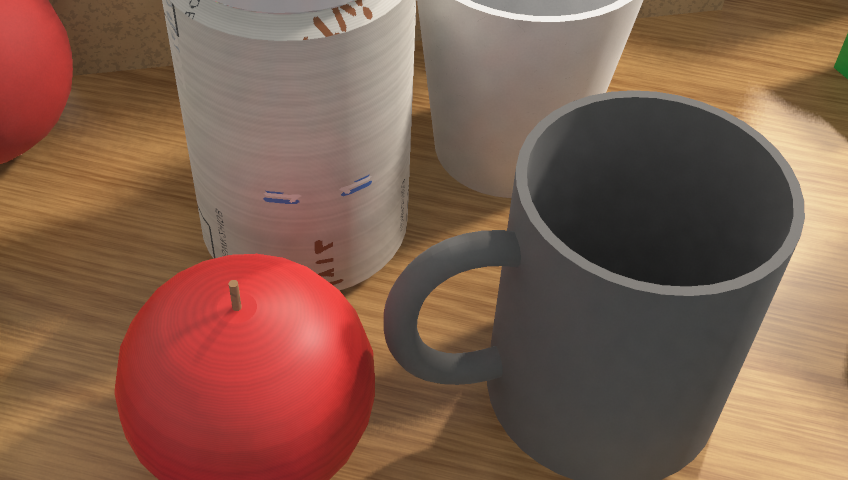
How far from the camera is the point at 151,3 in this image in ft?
1.432

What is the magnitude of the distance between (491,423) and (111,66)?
0.761 ft

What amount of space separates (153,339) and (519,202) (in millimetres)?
105

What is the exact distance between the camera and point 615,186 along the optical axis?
340 mm

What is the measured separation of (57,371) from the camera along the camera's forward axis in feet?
1.161

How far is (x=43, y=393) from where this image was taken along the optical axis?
0.348 metres

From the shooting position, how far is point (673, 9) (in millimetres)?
498

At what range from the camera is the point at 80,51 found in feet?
1.464

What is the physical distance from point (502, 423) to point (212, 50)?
148mm

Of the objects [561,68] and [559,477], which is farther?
[561,68]

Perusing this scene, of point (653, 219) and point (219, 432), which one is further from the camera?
point (653, 219)

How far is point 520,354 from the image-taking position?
1.026 ft

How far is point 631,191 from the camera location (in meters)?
0.341

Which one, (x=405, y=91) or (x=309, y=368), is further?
(x=405, y=91)

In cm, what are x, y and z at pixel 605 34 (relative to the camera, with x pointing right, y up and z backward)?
(6.0, 6.8, -35.2)

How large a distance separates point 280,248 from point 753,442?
16.7 centimetres

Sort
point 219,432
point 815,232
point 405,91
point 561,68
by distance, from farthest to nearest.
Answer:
1. point 815,232
2. point 561,68
3. point 405,91
4. point 219,432

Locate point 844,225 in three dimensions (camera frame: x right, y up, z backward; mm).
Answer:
(163, 6, -413)

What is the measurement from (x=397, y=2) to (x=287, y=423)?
0.398 ft

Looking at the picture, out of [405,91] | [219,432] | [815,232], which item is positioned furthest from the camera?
[815,232]

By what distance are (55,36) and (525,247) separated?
0.209 m

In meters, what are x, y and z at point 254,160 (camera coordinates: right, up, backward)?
(-0.052, 0.024, -0.325)

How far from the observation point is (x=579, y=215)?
34.7 cm
